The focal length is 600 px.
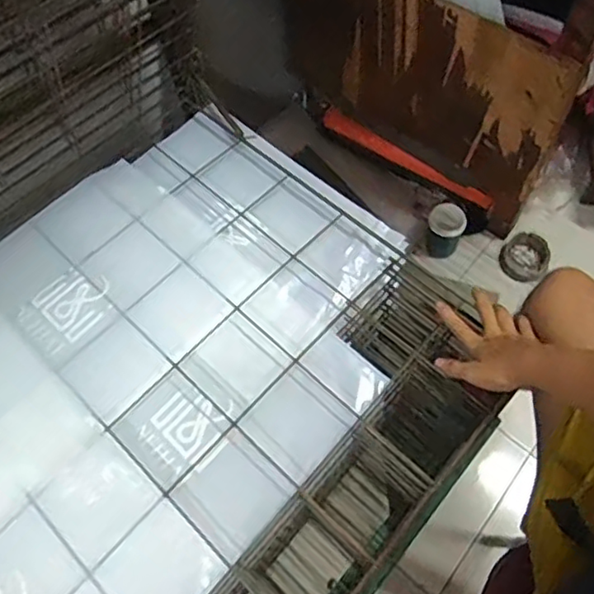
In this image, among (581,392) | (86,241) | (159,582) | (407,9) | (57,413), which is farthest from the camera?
(407,9)

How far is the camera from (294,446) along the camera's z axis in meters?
0.71

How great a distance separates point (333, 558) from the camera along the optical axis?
3.400 feet

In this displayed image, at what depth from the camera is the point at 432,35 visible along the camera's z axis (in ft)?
3.11

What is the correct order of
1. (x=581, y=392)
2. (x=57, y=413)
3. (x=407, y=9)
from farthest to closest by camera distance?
(x=407, y=9)
(x=57, y=413)
(x=581, y=392)

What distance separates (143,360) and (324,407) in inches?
9.11

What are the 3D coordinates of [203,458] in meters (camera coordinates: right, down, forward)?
(-0.104, 0.180, 0.717)

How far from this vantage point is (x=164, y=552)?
65.2 cm

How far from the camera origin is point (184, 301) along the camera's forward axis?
30.74 inches

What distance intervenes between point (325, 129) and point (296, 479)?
34.54 inches

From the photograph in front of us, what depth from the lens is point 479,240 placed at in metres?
1.26

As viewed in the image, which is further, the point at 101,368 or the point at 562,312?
the point at 101,368

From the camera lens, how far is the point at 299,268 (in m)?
0.80

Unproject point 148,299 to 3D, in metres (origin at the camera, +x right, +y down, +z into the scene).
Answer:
(-0.184, 0.001, 0.779)

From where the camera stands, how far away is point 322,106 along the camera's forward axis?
1.29m

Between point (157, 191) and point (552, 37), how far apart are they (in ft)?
2.17

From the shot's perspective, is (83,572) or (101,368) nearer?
(83,572)

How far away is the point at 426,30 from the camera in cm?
94.7

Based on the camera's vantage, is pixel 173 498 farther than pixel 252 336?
No

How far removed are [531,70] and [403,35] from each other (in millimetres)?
253

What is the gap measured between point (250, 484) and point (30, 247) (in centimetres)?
41.8

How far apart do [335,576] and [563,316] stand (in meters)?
0.61

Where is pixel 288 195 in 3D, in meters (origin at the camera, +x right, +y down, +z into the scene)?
(-0.012, -0.145, 0.848)
